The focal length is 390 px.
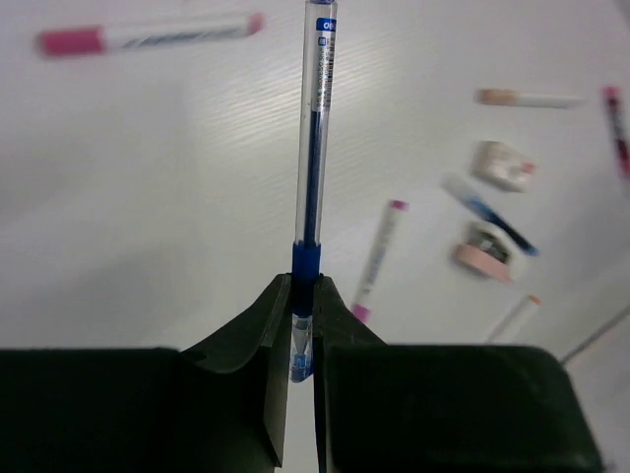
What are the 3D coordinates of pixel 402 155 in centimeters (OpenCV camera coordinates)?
(6.8, -6.6, 31.3)

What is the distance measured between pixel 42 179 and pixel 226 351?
210 millimetres

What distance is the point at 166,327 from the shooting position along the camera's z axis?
0.878 ft

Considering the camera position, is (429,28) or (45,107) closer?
(45,107)

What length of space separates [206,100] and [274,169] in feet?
0.208

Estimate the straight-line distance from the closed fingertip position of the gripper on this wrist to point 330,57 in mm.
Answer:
80

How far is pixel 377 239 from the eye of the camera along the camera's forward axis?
0.319 meters

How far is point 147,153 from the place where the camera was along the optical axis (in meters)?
0.240

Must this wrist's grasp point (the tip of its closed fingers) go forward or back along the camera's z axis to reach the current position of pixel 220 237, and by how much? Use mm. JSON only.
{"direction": "forward", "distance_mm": 120}

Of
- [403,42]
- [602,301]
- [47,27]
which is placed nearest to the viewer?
[47,27]

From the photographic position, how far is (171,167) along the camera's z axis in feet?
0.812

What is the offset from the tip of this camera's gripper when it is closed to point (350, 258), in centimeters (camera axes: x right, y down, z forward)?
(3.3, -0.1, 16.5)

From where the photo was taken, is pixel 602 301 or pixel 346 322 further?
pixel 602 301

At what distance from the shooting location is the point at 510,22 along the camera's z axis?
0.327 meters

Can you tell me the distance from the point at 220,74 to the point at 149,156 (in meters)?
0.070

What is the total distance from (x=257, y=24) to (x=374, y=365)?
26.7cm

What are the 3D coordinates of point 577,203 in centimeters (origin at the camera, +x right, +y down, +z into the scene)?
(27.8, -3.6, 41.1)

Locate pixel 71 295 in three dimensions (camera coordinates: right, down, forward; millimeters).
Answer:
(-155, 37, 240)

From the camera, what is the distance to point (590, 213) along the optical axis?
1.387 feet

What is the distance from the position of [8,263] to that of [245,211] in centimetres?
14.3

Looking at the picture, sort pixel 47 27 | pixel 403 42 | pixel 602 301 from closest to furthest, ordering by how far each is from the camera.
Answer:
pixel 47 27 → pixel 403 42 → pixel 602 301

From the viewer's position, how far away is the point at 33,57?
0.684 feet

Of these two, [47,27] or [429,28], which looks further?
[429,28]

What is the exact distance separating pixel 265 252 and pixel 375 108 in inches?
5.42

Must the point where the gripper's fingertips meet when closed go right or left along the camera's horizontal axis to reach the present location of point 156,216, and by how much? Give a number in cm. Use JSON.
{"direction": "left", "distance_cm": 9.9}

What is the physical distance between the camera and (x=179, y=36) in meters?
0.232

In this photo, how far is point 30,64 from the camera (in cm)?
20.9
